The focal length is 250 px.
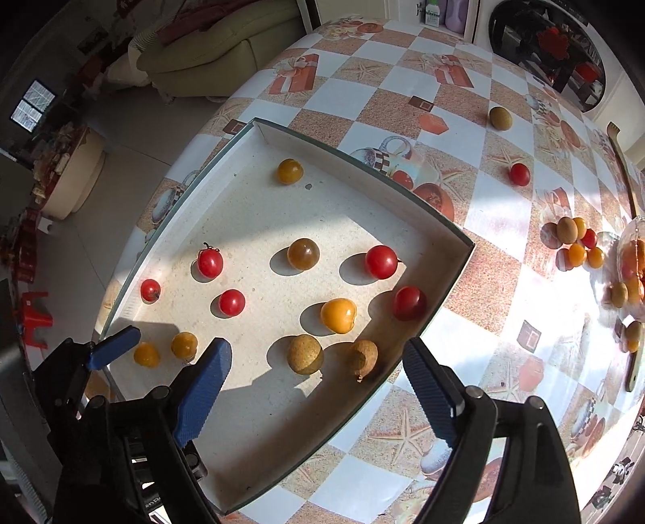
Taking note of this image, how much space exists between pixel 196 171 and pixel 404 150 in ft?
0.691

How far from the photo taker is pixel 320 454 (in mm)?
158

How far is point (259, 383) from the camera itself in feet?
0.571

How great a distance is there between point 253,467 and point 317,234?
8.13 inches

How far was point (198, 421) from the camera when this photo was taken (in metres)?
0.071

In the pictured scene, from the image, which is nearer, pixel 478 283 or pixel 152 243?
pixel 478 283

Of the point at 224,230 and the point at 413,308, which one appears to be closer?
the point at 413,308

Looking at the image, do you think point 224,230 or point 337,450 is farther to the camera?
point 224,230

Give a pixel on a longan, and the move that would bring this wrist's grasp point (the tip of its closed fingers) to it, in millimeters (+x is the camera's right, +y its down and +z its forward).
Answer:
(304, 354), offset (-8, 13, 21)

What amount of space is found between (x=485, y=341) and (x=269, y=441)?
0.611 ft

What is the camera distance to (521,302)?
0.490 feet

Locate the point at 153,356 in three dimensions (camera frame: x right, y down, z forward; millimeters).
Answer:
(-149, 74, 183)

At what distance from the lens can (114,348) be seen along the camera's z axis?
5.59 inches

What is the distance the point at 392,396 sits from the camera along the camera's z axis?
0.520 feet

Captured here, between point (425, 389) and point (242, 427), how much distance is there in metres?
0.156

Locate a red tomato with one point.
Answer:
[519, 174]

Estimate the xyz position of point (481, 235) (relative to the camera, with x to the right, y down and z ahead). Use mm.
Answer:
(134, -33, 167)

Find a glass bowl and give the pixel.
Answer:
[633,258]

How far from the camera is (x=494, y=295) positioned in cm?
15.6

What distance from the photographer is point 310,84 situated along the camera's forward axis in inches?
9.17

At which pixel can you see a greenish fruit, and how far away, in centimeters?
[501,118], 16.3 centimeters
